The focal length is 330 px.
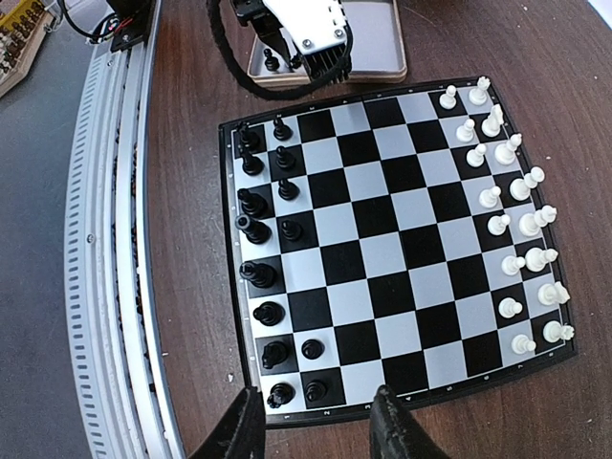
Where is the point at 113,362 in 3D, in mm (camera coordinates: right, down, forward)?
(-201, 138, 269)

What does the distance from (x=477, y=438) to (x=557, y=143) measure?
295 mm

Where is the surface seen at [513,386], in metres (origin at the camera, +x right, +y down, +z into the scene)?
(0.172, 0.136, 0.217)

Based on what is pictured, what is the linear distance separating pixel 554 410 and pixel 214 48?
1.777ft

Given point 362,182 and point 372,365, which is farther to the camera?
point 362,182

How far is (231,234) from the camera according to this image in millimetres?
270

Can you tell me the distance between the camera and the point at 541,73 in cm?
28.7

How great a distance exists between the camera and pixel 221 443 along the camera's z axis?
0.199 feet

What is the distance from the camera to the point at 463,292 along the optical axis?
23.0 centimetres

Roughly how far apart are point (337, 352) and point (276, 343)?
4.6 cm

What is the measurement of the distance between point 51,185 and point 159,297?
9.77 inches

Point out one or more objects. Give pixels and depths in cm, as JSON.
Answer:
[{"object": "board", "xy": [392, 239], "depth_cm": 24.9}, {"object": "metal rail", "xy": [115, 239], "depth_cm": 31.0}]

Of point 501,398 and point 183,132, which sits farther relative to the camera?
point 183,132

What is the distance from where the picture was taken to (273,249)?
261 mm

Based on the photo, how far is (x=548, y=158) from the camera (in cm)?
26.2

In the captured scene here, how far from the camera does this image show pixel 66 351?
27.8 cm

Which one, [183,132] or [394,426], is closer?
[394,426]

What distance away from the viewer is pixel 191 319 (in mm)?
272
